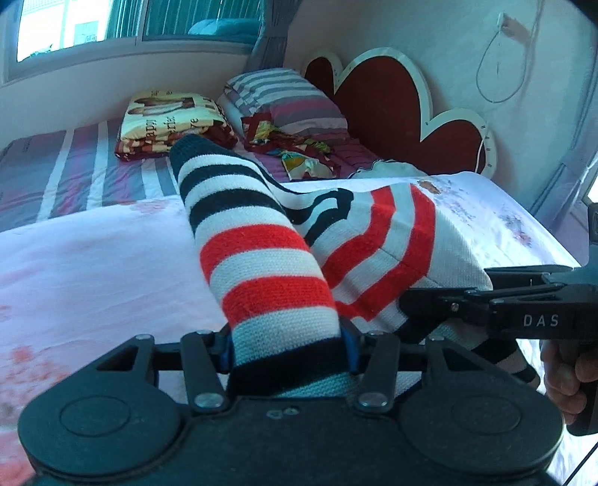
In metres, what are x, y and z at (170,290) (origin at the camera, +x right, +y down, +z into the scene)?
(-0.116, 0.034, 0.248)

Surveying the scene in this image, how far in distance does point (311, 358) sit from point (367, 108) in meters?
1.592

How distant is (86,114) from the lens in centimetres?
108.8

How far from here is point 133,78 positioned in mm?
1139

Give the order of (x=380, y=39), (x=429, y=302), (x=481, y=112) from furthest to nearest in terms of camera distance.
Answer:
(x=380, y=39) > (x=481, y=112) > (x=429, y=302)

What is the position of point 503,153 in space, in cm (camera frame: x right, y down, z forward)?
(91.4, -43.6, 88.5)

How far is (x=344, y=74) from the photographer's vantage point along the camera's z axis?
56.18 inches

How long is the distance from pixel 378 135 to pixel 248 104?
0.708 meters

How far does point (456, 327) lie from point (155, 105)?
141.2 cm

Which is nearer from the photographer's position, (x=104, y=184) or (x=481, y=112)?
(x=104, y=184)

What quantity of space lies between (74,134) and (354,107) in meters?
1.576

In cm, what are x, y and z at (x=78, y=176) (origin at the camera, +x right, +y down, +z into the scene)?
(-79.5, -29.0, 78.2)

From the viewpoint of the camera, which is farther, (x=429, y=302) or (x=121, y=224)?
(x=121, y=224)

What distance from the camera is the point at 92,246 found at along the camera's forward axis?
0.254m

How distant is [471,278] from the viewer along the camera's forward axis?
0.476 ft

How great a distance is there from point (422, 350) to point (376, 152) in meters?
1.505

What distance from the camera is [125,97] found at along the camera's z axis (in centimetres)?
117.8

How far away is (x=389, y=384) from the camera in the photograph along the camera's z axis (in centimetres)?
6.7

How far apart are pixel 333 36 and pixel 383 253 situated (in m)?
1.969

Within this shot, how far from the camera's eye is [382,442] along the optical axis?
47 millimetres

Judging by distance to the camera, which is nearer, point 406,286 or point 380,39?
point 406,286

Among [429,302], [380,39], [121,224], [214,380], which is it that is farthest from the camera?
[380,39]

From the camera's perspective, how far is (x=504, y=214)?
61.8 centimetres
